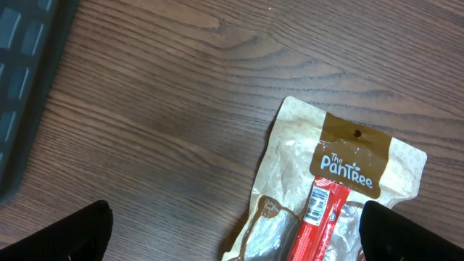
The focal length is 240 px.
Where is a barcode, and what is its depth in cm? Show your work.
Location: (320, 194)
Opposite edges: (311, 223), (322, 188)
Size in pixels = sqrt((322 - 311)^2 + (223 - 188)^2) = 37 px
Actual size: about 3.2 cm
Distance = focal length * actual size / size in pixels = 240 * 3.2 / 37 = 20.8 cm
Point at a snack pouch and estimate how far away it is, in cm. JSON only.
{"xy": [329, 148], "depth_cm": 21.9}
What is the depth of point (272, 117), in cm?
23.6
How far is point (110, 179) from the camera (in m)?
0.238
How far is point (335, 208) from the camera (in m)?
0.209
